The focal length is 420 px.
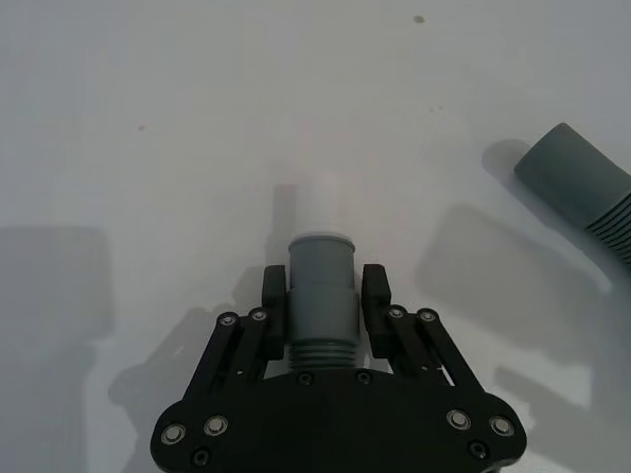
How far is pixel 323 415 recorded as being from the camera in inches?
3.73

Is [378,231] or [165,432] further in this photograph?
[378,231]

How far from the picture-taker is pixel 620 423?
0.156 metres

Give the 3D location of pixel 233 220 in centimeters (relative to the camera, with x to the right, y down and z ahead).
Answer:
(-3.1, -0.6, 15.7)

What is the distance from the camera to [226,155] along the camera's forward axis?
6.44 inches

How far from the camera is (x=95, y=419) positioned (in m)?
0.130

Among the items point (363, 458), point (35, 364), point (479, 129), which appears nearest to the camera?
point (363, 458)

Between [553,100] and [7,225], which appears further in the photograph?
[553,100]

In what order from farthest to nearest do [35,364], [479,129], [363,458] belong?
[479,129], [35,364], [363,458]

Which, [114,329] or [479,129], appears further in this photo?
[479,129]

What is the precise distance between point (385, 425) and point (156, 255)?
9.8 cm

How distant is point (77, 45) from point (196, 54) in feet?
0.161

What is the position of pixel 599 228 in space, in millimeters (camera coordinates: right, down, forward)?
(108, -3, 158)

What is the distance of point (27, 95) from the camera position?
6.38 inches

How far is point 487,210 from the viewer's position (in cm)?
17.5

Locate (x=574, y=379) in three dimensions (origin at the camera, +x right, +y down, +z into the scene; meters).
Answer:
(0.098, 0.054, 0.158)

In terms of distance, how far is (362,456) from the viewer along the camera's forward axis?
8.6 cm

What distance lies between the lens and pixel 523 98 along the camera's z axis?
0.653 ft

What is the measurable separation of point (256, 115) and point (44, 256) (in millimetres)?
94

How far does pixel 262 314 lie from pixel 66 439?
7.1cm

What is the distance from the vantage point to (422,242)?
165mm

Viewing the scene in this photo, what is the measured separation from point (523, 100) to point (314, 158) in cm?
10.9

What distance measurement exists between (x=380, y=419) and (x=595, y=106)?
19.7 cm
